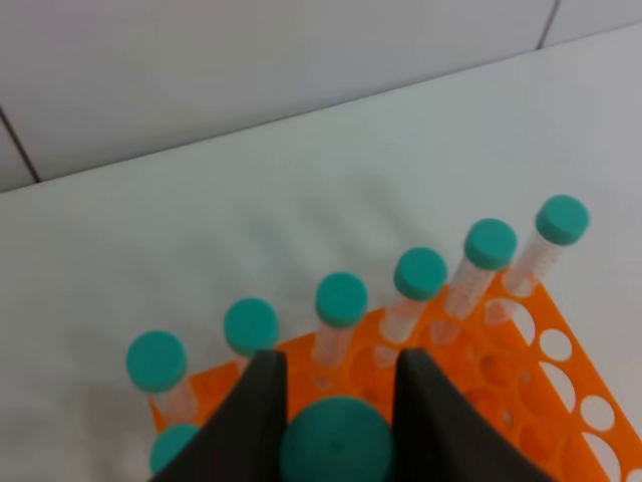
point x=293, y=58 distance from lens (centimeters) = 42.2
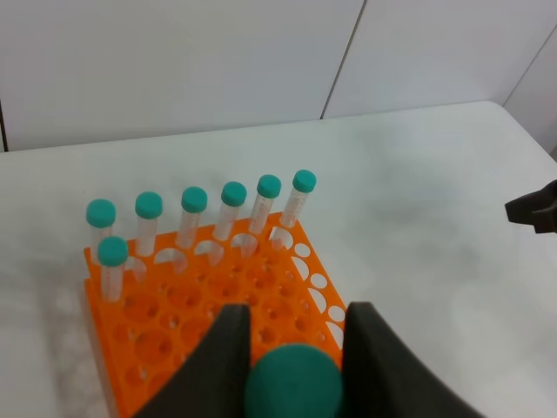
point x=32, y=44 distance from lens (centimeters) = 50.4
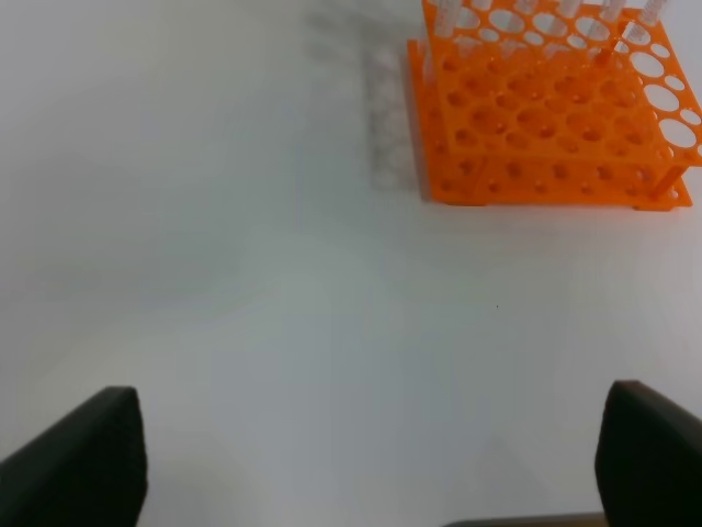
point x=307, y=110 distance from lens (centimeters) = 52.1
